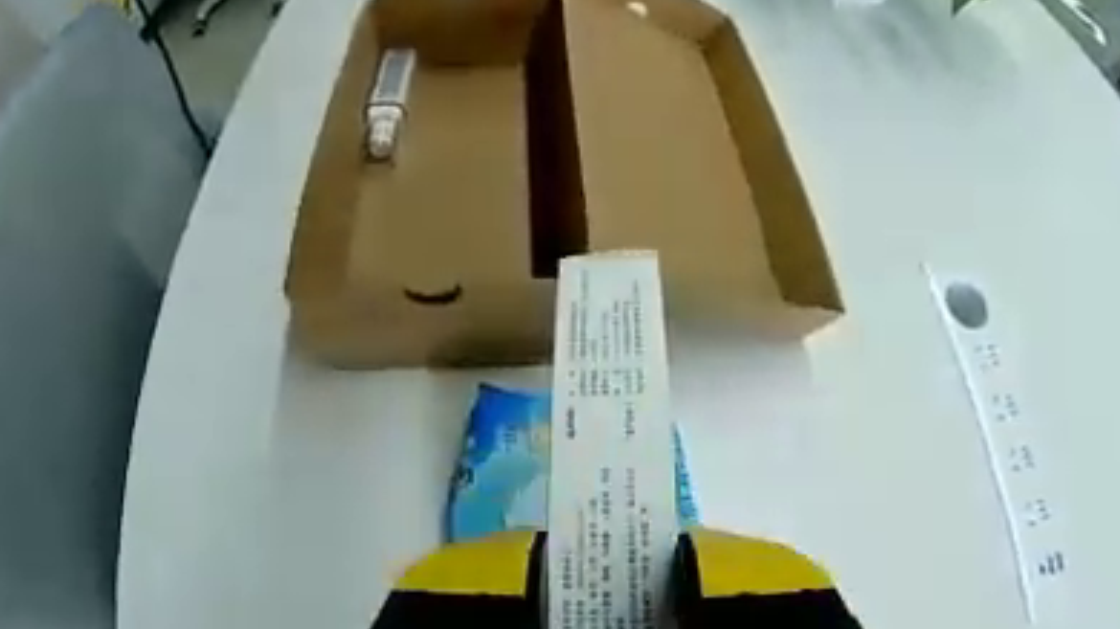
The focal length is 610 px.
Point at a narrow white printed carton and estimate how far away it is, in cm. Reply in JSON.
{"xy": [613, 452], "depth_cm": 13.0}
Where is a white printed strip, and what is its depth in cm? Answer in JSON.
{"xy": [1000, 438], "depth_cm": 35.4}
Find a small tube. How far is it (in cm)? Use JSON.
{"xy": [386, 107], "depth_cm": 42.2}
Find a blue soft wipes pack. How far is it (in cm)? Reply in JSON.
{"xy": [506, 460], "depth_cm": 28.4}
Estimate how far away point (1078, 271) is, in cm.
45.7
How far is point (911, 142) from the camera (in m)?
0.520
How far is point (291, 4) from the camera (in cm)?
54.9
